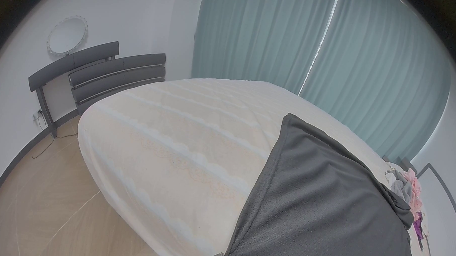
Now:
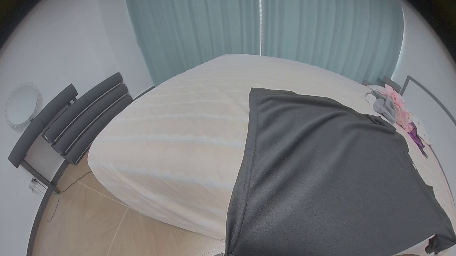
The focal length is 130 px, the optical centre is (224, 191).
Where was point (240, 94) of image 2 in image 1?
[268, 122]
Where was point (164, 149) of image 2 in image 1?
[142, 150]
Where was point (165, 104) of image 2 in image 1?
[181, 98]
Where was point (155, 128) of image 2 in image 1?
[152, 118]
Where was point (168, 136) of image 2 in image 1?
[158, 134]
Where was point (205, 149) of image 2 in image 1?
[193, 175]
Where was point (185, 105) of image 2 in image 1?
[201, 107]
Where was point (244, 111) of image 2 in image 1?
[266, 144]
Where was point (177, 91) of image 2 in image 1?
[202, 91]
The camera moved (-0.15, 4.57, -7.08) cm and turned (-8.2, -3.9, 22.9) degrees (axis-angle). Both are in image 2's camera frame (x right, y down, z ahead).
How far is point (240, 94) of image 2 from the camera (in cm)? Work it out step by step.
Same point in image 1: (268, 122)
Lens distortion: too large to triangulate
Depth by eye ≈ 30.2 cm
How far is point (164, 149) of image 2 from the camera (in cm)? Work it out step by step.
Same point in image 1: (142, 150)
Lens distortion: too large to triangulate
Depth by eye ≈ 21.8 cm
